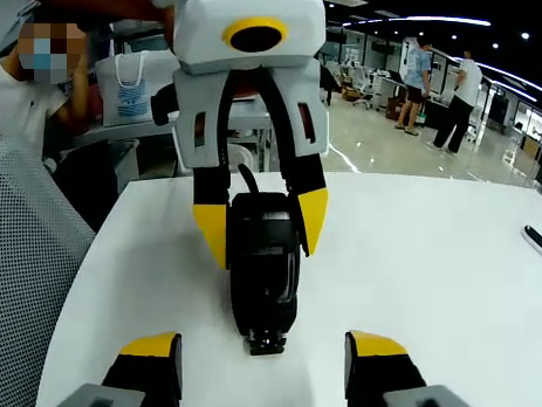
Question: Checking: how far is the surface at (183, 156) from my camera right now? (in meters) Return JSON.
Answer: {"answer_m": 0.146}

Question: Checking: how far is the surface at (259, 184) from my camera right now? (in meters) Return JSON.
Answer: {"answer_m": 0.350}

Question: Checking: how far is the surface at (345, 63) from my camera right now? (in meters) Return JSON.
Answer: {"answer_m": 4.738}

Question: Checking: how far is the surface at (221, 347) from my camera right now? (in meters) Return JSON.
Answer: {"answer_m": 0.157}

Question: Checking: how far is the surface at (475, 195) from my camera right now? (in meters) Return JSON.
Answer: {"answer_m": 0.384}

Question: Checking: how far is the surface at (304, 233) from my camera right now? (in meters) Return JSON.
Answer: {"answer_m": 0.170}

